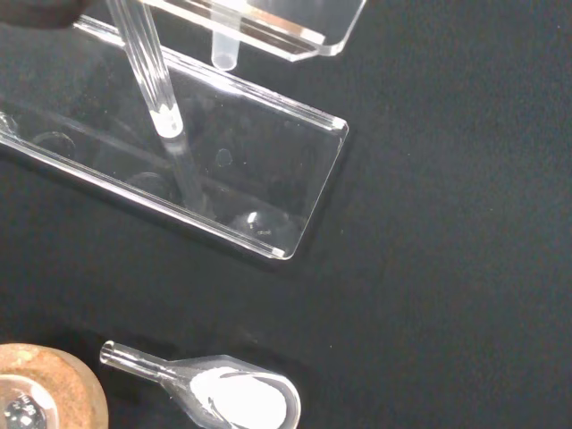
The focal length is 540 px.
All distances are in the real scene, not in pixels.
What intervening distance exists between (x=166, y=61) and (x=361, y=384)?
23.6 centimetres

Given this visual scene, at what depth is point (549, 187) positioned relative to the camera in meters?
0.349

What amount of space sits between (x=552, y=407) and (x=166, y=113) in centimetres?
27.2

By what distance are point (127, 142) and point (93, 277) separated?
86 mm

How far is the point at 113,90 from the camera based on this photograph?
13.85 inches

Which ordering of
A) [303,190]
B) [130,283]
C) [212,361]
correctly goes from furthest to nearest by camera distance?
[303,190] → [130,283] → [212,361]

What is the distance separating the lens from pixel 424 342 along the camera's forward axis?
314 millimetres

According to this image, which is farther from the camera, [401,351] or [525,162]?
[525,162]

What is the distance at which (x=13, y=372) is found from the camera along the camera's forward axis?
26.7cm

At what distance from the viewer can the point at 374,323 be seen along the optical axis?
315mm

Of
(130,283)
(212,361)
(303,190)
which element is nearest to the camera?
(212,361)

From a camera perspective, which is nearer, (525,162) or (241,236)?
(241,236)

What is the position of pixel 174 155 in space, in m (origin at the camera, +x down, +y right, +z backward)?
(-0.038, -0.071, -0.340)

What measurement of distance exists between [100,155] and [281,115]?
4.56 inches

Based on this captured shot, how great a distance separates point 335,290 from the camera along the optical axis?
0.320m

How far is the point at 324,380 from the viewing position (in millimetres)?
304

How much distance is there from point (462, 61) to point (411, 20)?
46mm

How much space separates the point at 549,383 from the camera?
310 millimetres

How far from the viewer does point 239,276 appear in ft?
1.048

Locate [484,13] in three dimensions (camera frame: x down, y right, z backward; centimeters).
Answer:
(-14.2, 13.8, -38.8)

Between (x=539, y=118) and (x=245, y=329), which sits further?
(x=539, y=118)

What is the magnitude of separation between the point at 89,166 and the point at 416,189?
0.664 ft

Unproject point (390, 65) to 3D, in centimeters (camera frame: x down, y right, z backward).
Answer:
(-10.1, 6.8, -37.0)
